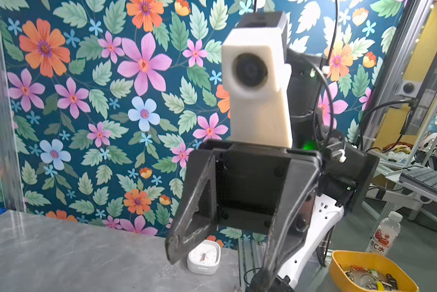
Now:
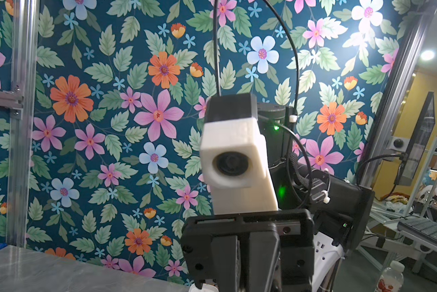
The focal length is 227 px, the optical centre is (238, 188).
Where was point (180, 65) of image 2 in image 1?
[163, 2]
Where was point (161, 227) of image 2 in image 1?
[158, 187]
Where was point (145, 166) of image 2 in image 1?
[136, 123]
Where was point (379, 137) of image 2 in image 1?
[388, 82]
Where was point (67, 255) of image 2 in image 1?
[69, 218]
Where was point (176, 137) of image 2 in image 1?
[166, 89]
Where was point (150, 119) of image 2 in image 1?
[135, 70]
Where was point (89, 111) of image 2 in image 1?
[67, 63]
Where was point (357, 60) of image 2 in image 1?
out of view
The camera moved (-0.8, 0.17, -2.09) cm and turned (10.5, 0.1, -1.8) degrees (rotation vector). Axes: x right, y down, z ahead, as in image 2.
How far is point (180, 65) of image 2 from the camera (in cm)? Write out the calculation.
In image 1: (163, 2)
Lens distortion: small, but non-square pixels can throw off triangulation
Depth ≈ 64.4 cm
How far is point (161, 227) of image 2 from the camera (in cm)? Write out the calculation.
In image 1: (158, 187)
Lens distortion: small
Corrected for the turn = (158, 187) rotated by (-10.5, -0.1, 1.8) degrees = (156, 226)
Disparity in x = 156 − 161 = -5 px, too small to triangulate
Depth ≈ 74.9 cm
